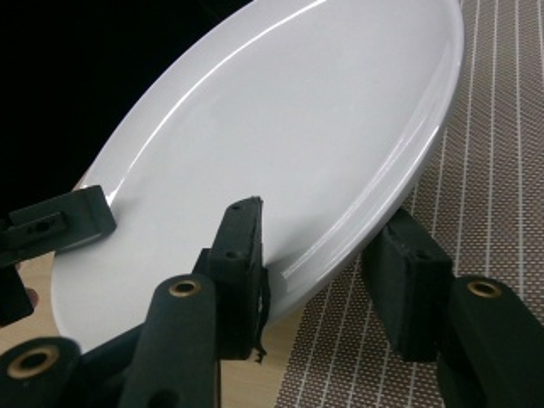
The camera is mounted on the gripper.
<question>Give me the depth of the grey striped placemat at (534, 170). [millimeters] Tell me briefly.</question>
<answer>In camera coordinates, the grey striped placemat at (534, 170) has a depth of 174 mm.</answer>
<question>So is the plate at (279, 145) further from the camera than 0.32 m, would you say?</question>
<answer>No</answer>
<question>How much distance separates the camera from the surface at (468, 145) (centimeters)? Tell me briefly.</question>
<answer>The estimated depth of the surface at (468, 145) from the camera is 20.5 cm.</answer>
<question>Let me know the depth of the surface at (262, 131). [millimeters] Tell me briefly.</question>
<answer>The surface at (262, 131) has a depth from the camera of 176 mm.</answer>
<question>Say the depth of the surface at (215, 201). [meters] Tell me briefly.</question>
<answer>The surface at (215, 201) is at a depth of 0.168 m.</answer>
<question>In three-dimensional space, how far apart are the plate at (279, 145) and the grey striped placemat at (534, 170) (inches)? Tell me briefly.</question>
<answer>distance from the plate at (279, 145) to the grey striped placemat at (534, 170) is roughly 4.9 in</answer>
